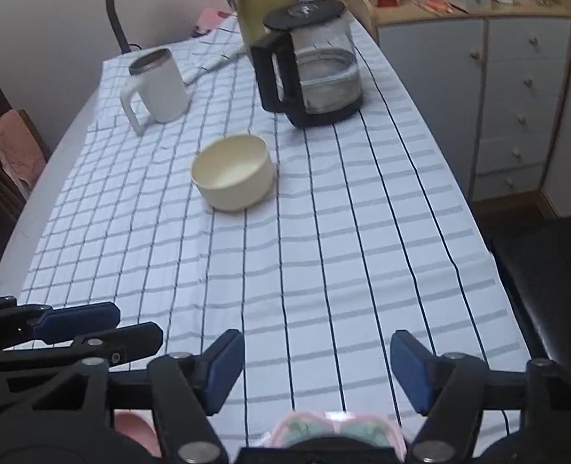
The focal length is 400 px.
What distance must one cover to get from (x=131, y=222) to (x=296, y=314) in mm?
315

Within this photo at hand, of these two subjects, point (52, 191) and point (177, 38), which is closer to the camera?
point (52, 191)

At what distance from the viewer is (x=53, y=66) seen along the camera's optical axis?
1.113 meters

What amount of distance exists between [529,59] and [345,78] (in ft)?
2.220

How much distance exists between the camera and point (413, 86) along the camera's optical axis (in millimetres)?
939

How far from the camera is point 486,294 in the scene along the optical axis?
36.5 cm

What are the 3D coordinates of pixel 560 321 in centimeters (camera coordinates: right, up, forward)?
(50.9, -16.5, 59.6)

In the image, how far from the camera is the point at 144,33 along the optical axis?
42.92 inches

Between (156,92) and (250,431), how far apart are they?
2.005ft

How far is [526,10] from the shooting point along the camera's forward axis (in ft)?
2.513

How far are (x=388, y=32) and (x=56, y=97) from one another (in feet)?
3.684

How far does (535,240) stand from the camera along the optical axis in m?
0.719

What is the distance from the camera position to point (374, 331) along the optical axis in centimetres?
37.5

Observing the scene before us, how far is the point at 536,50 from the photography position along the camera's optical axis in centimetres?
83.4

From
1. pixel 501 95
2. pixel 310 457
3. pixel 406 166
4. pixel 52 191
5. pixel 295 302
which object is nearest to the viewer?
pixel 310 457

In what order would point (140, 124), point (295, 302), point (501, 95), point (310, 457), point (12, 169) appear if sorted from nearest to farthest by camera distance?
point (310, 457), point (295, 302), point (140, 124), point (501, 95), point (12, 169)

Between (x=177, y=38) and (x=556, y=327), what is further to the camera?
(x=177, y=38)

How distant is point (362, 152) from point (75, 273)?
0.457 m

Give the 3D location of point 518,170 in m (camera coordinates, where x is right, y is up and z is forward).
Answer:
(0.780, 0.213, 1.161)

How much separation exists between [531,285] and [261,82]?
61.2 cm

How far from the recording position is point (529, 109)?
97.7 cm

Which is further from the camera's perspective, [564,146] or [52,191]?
[564,146]

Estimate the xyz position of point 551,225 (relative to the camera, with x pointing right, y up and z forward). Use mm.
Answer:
(581, 18, 731)
